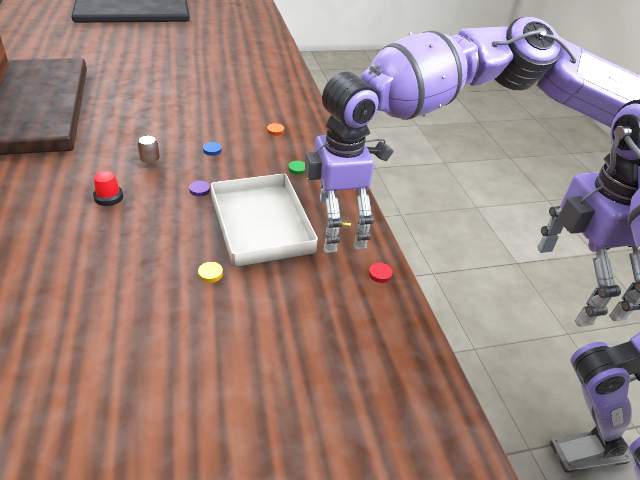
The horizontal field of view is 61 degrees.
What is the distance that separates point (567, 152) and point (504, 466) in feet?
8.112

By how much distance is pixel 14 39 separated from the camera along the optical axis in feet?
5.333

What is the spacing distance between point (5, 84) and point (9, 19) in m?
0.553

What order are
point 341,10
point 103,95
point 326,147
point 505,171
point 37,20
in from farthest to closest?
point 341,10, point 505,171, point 37,20, point 103,95, point 326,147

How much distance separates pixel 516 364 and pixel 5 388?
1.504 m

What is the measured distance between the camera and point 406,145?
2.772 metres

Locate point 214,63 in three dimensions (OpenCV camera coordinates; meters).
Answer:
(-0.311, -0.521, 1.607)

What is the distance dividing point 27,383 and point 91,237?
314 mm

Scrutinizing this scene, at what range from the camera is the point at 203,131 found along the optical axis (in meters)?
1.317

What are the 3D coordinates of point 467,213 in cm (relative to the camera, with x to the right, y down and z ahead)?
(64.5, -11.6, 238.1)

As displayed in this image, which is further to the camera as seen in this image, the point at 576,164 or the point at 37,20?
the point at 576,164

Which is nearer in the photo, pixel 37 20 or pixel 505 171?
pixel 37 20

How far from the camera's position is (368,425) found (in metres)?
0.764

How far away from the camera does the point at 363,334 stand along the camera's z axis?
0.885m

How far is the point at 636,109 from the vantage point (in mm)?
592

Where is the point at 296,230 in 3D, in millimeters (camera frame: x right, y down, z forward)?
(-46, -19, 1063)

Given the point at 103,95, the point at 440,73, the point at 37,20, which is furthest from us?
the point at 37,20

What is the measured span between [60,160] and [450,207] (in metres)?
1.671

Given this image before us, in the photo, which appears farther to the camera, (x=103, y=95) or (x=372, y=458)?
(x=103, y=95)

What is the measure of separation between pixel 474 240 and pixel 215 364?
1.642 metres

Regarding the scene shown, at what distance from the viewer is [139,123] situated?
1.322 metres

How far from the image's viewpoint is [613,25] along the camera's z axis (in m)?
2.914

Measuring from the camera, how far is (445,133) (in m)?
2.894
